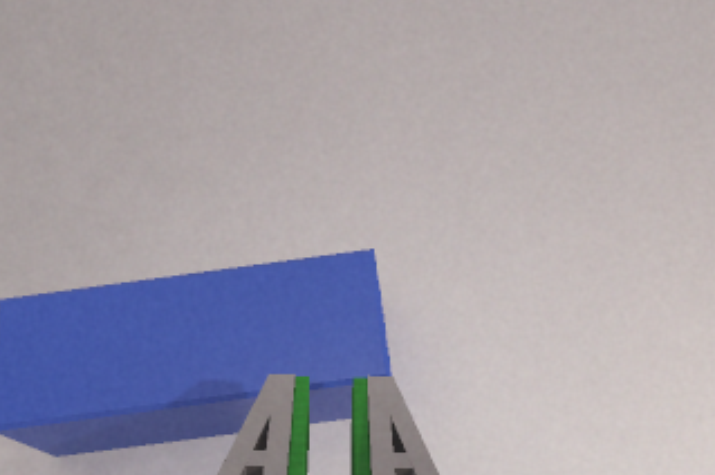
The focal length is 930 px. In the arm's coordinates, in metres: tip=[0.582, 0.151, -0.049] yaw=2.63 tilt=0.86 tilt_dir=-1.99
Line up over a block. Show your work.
Block: at (184, 352)
Going straight down, the gripper lands at: (351, 450)
Gap right in the image ≈ -0.026 m
Gap up in the image ≈ 0.011 m
Image right, in the arm's axes = (cos(yaw), sin(yaw)) = (cos(2.63), sin(2.63)) = (-0.872, 0.490)
Image up, in the arm's axes = (-sin(yaw), cos(yaw)) = (-0.490, -0.872)
Move = gap right * image right + gap up * image up = -0.026 * (-0.872, 0.490) + 0.011 * (-0.490, -0.872) = (0.017, -0.022) m
Goal = tip + move = (0.582, 0.151) + (0.017, -0.022) = (0.599, 0.129) m
Distance to move = sqrt(0.017^2 + (-0.022)^2) = 0.028 m
Already lined up (within 0.02 m)? 0.028 >= 0.02, so no
